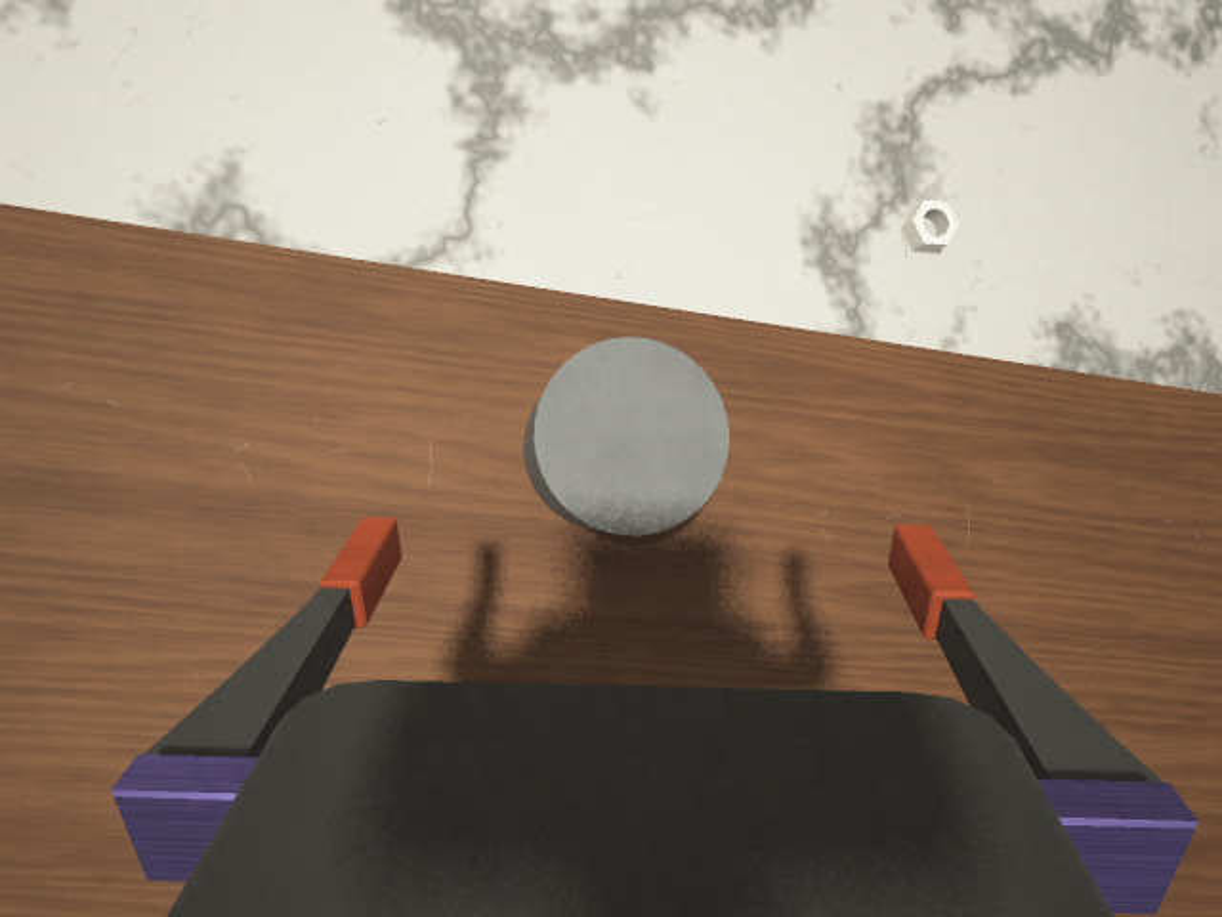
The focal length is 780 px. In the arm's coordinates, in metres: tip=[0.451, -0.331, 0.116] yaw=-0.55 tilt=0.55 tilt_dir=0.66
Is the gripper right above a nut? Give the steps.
Nut: pixel (940, 222)
Where the gripper would land: (566, 527)
Error right in the picture ≈ 0.139 m
Error up in the picture ≈ 0.114 m
Picture right, in the arm's axes = (cos(yaw), sin(yaw)) = (cos(-0.55), sin(-0.55)) = (0.853, -0.523)
Picture up, in the arm's axes = (-sin(yaw), cos(yaw)) = (0.523, 0.853)
Move = error right × picture right + error up × picture up = 0.139 × (0.853, -0.523) + 0.114 × (0.523, 0.853) = (0.178, 0.025) m
New position = tip + move = (0.451, -0.331) + (0.178, 0.025) = (0.629, -0.306) m
Length of the move = √(0.178² + 0.025²) = 0.180 m
Lined up (within 0.02 m)? 0.180 ≥ 0.02, so no
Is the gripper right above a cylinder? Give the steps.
Cylinder: pixel (627, 438)
Where the gripper would land: (566, 527)
Error right in the picture ≈ 0.012 m
Error up in the picture ≈ 0.026 m
Picture right, in the arm's axes = (cos(yaw), sin(yaw)) = (cos(-0.55), sin(-0.55)) = (0.853, -0.523)
Picture up, in the arm's axes = (-sin(yaw), cos(yaw)) = (0.523, 0.853)
Move = error right × picture right + error up × picture up = 0.012 × (0.853, -0.523) + 0.026 × (0.523, 0.853) = (0.024, 0.016) m
New position = tip + move = (0.451, -0.331) + (0.024, 0.016) = (0.475, -0.315) m
Length of the move = √(0.024² + 0.016²) = 0.029 m
Lined up (within 0.02 m)? 0.029 ≥ 0.02, so no
